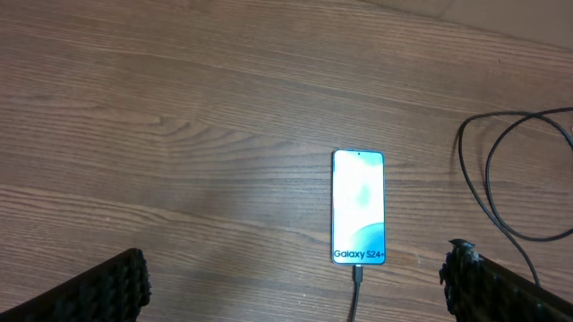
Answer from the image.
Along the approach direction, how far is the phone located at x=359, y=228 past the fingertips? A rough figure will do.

For the fingertips to be even with the phone located at x=359, y=228, the arm must advance 10 in.

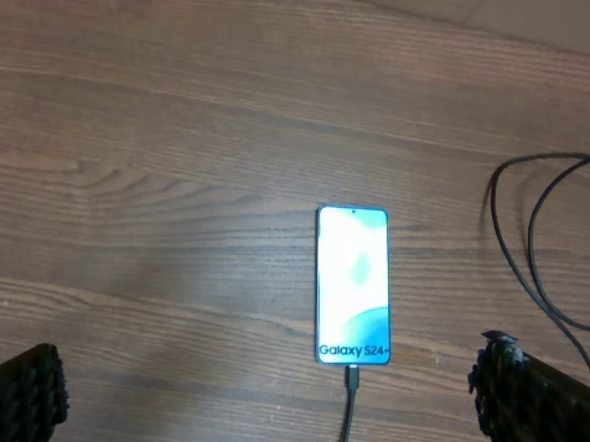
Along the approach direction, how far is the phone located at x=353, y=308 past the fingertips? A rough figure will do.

For the fingertips to be even with the phone located at x=353, y=308, the arm must advance 10 in.

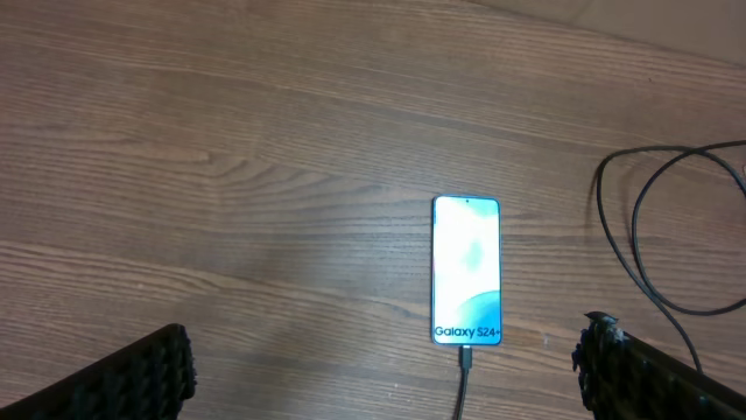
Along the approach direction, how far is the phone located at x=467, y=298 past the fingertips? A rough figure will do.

For the fingertips to be even with the phone located at x=467, y=298, the arm must advance 10 in.

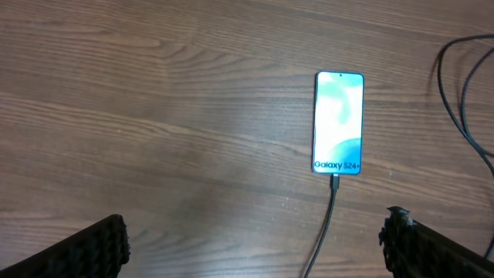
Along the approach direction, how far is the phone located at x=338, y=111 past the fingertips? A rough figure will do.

For the fingertips to be even with the phone located at x=338, y=111, the arm must advance 12 in.

